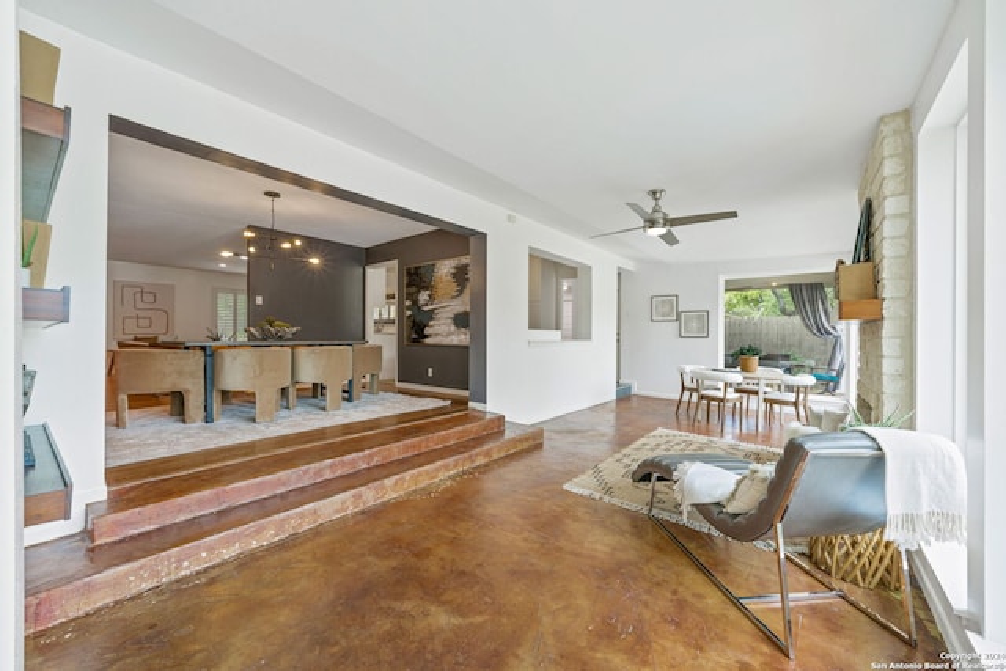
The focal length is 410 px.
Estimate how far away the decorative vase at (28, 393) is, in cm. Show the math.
Edge pixels: (32, 369), (24, 415)
Real size ~ 18.3 cm
Apparent size = sqrt((32 - 24)**2 + (415 - 369)**2) = 47 px
Distance from the camera = focal length * real size / apparent size = 410 * 18.3 / 47 = 159.6 cm
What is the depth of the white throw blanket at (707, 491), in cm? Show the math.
Edge pixels: (675, 475), (742, 475)
Real size ~ 34.0 cm
Apparent size = 742 - 675 = 67 px
Distance from the camera = focal length * real size / apparent size = 410 * 34.0 / 67 = 208.1 cm
